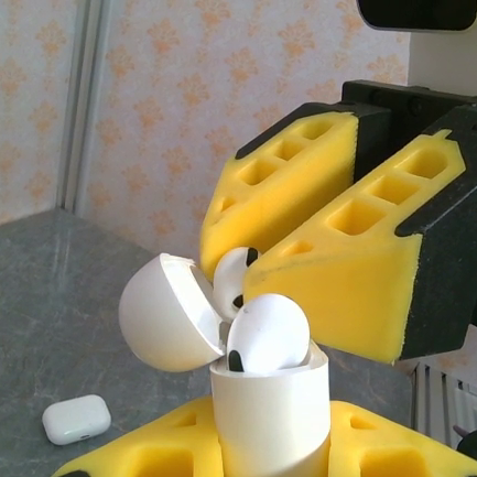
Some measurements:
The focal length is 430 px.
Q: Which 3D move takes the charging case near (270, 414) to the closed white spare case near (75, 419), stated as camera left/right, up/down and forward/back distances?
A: left: 18.8 centimeters, down: 12.5 centimeters, forward: 34.8 centimeters
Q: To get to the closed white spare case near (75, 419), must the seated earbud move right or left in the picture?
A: left
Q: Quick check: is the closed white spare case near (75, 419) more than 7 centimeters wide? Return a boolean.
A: false
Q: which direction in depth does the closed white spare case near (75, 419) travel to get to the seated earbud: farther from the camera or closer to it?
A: closer
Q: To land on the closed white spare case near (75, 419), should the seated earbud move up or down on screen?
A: down
